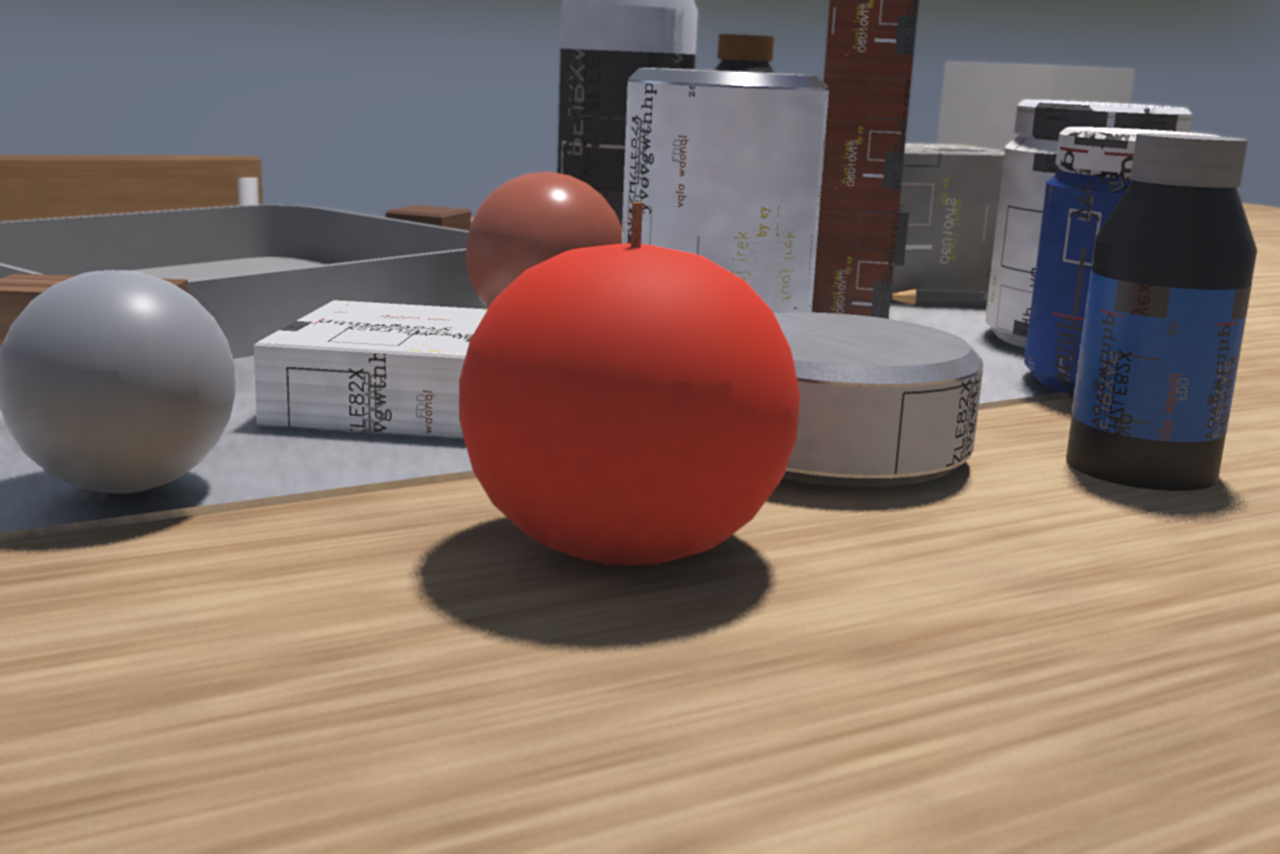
- the box near 366,370 depth (from camera): 15.5 in
- camera-to-can near 880,400 distance: 14.1 in
- viewer distance to the ball near 116,381: 12.1 in
